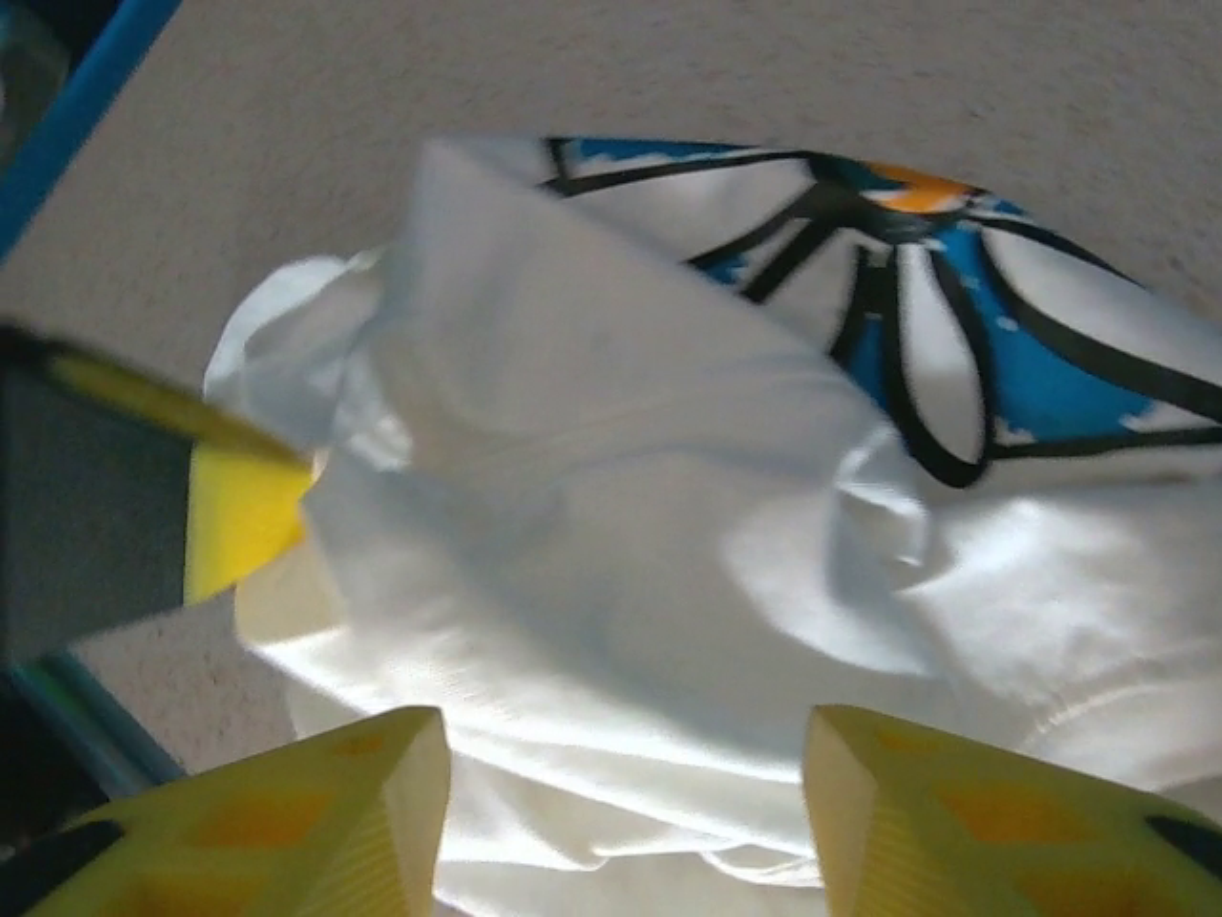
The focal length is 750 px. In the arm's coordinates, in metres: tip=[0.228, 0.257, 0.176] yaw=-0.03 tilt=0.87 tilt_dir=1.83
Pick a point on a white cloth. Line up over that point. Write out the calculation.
White cloth: pixel (621, 530)
Going straight down, the gripper lands at: (741, 745)
Offset right in the image ≈ -0.024 m
Offset up in the image ≈ 0.049 m
Image right, in the arm's axes = (cos(yaw), sin(yaw)) = (cos(-0.03), sin(-0.03)) = (1.000, -0.030)
Image up, in the arm's axes = (-sin(yaw), cos(yaw)) = (0.030, 1.000)
Move = offset right · image right + offset up · image up = -0.024 · (1.000, -0.030) + 0.049 · (0.030, 1.000) = (-0.023, 0.050) m
Target = tip + move = (0.228, 0.257) + (-0.023, 0.050) = (0.205, 0.307) m
Distance to move = √((-0.023)² + 0.050²) = 0.055 m
Lined up before the move (within 0.02 m)? 0.055 ≥ 0.02, so no
